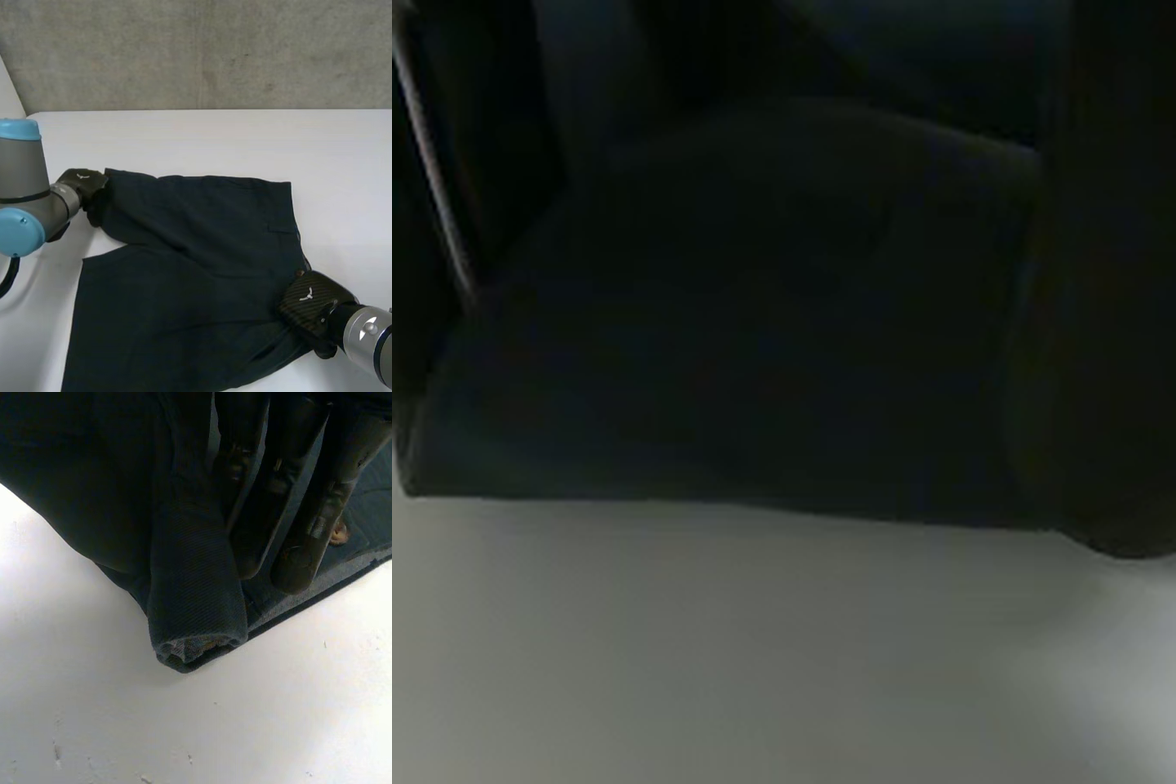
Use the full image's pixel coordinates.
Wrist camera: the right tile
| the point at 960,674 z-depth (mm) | 128 |
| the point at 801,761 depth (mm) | 126 |
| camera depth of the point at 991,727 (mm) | 123 |
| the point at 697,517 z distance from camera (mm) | 157 |
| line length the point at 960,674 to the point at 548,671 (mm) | 45 |
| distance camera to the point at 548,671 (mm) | 145 |
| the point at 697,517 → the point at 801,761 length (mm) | 38 |
